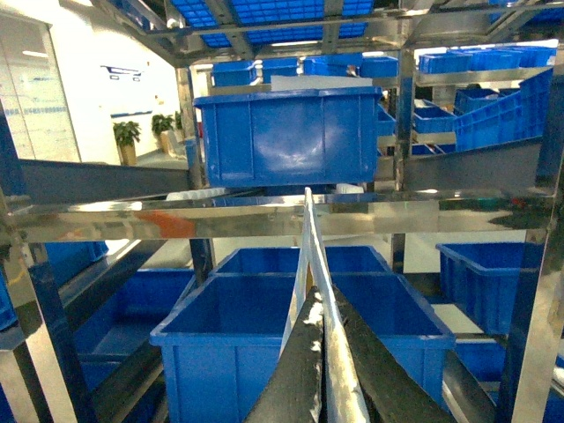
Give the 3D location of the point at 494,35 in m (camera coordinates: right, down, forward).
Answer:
(0.511, -0.460, 0.883)

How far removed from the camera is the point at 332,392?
7.2 centimetres

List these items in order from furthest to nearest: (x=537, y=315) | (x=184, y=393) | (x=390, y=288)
1. (x=390, y=288)
2. (x=184, y=393)
3. (x=537, y=315)

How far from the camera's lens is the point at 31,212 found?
0.411 m

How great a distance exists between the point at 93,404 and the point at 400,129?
3.156 ft

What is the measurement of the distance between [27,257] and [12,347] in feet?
0.501

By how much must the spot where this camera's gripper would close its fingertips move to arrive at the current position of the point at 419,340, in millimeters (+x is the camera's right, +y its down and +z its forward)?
(176, 154, 410)

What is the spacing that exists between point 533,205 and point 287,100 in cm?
43.7

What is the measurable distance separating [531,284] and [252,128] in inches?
19.76

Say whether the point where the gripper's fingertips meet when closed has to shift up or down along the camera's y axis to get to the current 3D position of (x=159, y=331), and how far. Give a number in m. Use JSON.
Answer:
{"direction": "down", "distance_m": 0.159}

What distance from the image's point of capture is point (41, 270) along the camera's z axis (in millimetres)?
453

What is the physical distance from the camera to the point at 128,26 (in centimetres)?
76.6

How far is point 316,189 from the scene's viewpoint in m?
0.709

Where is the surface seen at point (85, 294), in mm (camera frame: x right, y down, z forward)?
(-370, 137, 633)

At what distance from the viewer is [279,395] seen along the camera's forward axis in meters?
0.062

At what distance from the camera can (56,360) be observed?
0.475m

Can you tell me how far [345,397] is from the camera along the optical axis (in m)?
0.068

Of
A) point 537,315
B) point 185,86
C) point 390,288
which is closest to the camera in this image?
point 537,315

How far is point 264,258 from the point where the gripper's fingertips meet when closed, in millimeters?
1114

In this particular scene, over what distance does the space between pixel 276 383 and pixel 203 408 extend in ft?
1.918

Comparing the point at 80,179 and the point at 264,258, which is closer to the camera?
the point at 80,179

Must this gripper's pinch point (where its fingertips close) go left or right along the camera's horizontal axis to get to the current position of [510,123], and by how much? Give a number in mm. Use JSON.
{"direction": "right", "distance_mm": 446}

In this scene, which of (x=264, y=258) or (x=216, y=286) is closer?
(x=216, y=286)

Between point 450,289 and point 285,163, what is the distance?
0.717m

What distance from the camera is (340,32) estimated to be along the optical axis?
88.0 cm

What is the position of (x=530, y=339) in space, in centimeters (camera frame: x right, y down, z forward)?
(28.5, 14.4, 41.8)

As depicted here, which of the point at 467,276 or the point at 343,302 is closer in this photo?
the point at 343,302
